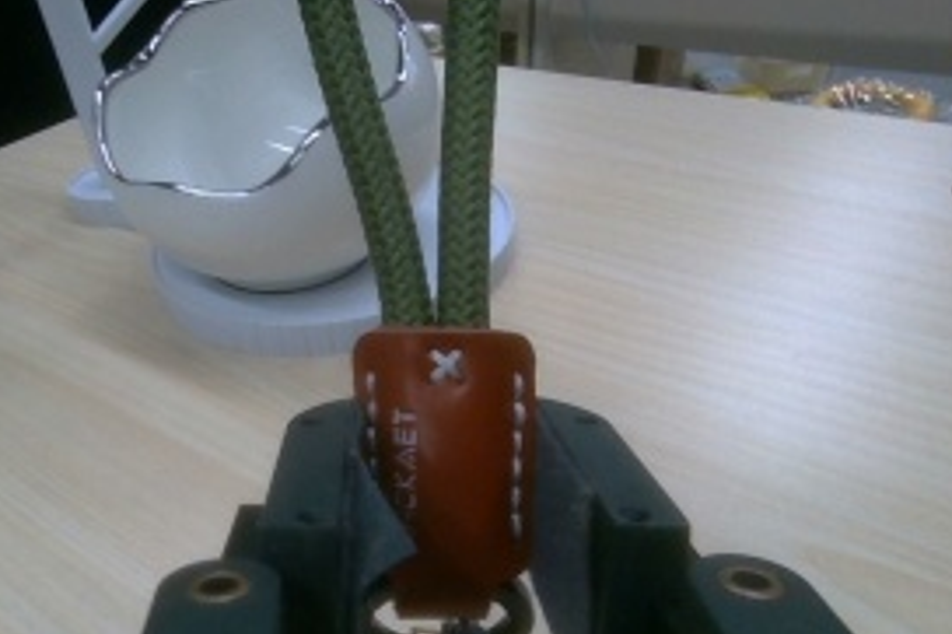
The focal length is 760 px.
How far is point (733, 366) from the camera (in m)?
0.275
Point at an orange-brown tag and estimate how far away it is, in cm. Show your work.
Pixel: (442, 380)
Endpoints: (444, 331), (444, 614)
Span in the image = 614 − 331 = 283 px
True span ≈ 3.3 cm
Depth = focal length × true span / span in the image = 760 × 3.3 / 283 = 8.9 cm
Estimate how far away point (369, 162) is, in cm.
8.6
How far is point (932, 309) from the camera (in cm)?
28.9
